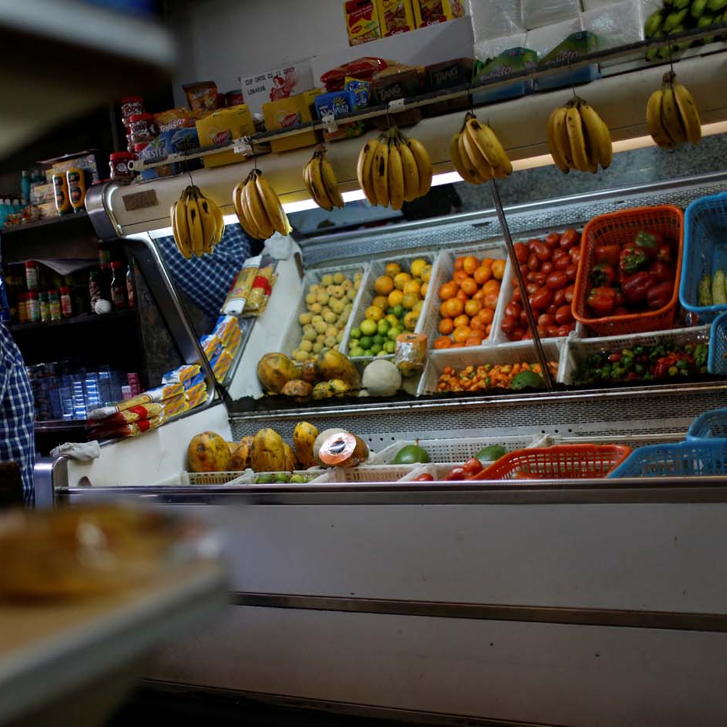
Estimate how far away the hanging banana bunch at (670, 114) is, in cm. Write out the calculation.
Endpoints: (671, 69), (671, 148)
True size ≈ 25.6 cm
Apparent size = 148 − 69 = 79 px
Focal length ≈ 860 px
Depth = focal length × true size / apparent size = 860 × 25.6 / 79 = 278.7 cm
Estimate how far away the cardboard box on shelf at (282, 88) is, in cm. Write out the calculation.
Endpoints: (243, 98), (314, 75)
True size ≈ 30.3 cm
Apparent size = √((314 − 243)² + (98 − 75)²) = 75 px
Depth = focal length × true size / apparent size = 860 × 30.3 / 75 = 347.4 cm
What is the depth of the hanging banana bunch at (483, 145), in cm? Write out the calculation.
Endpoints: (467, 112), (500, 179)
True size ≈ 25.9 cm
Apparent size = √((500 − 467)² + (179 − 112)²) = 75 px
Depth = focal length × true size / apparent size = 860 × 25.9 / 75 = 297.0 cm
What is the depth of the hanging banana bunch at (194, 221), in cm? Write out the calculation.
Endpoints: (191, 184), (191, 258)
True size ≈ 29.9 cm
Apparent size = 258 − 184 = 74 px
Depth = focal length × true size / apparent size = 860 × 29.9 / 74 = 347.5 cm
